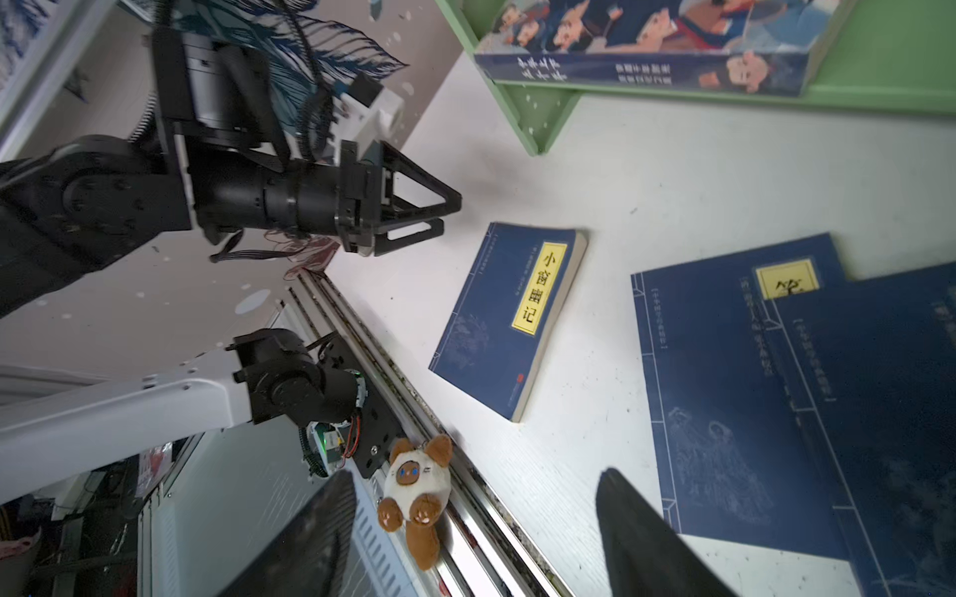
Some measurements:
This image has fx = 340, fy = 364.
(1) If this photo were mirrored horizontally, would the yellow label @ column 542, row 276 appear to the right or left of the cartoon-cover book @ column 745, row 46?
Solution: right
(2) Imagine wiping the image blank with a sideways stroke beginning at the right border. Does the cover @ column 861, row 341 vanish ahead of the centre point?
Solution: yes
(3) To drag the cartoon-cover book @ column 745, row 46 toward the centre of the photo, which way should it be pulled, left or right?
Solution: left
(4) Suppose the image is a map with north at the bottom. Is the cartoon-cover book @ column 745, row 46 north of the navy book @ column 486, row 359?
Solution: no
(5) If the yellow label @ column 542, row 276 is ranked as less distant from the camera than the cartoon-cover book @ column 745, row 46, is that ranking correct or wrong?
Solution: wrong
(6) Suppose you trimmed away the left half of the picture. Would most of the cover @ column 861, row 341 remain?
Solution: yes
